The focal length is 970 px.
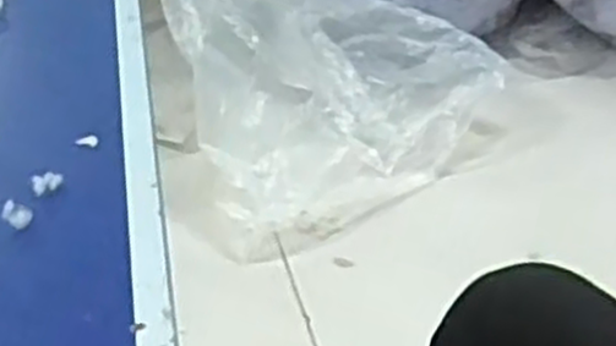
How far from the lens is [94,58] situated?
2.268 feet

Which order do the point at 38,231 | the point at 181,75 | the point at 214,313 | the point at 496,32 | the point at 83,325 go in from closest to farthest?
the point at 83,325, the point at 38,231, the point at 214,313, the point at 181,75, the point at 496,32

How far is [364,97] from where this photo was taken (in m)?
1.50

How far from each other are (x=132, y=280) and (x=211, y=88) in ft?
2.91

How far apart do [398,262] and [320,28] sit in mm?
445

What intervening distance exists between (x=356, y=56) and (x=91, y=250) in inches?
39.83

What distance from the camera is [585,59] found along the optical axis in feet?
5.29

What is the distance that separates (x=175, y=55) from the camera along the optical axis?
1.49 m

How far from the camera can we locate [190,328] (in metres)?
1.18

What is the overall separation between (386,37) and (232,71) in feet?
0.81

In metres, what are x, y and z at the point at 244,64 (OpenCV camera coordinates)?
(-0.093, -0.159, 1.419)

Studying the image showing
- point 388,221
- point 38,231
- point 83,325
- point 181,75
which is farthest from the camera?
point 181,75

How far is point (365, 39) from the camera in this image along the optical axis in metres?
1.49

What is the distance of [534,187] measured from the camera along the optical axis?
1.39 m

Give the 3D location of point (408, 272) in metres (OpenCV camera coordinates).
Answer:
(0.129, 0.128, 1.260)

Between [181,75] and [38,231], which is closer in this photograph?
[38,231]

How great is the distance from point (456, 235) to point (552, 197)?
158 millimetres

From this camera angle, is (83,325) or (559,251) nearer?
(83,325)

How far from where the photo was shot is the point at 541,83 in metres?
1.56

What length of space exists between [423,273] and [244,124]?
339mm

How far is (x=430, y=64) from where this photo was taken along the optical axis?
1485 millimetres

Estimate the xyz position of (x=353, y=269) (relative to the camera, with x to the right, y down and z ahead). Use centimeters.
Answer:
(5.9, 12.7, 127.9)

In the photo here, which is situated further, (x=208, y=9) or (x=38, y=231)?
(x=208, y=9)
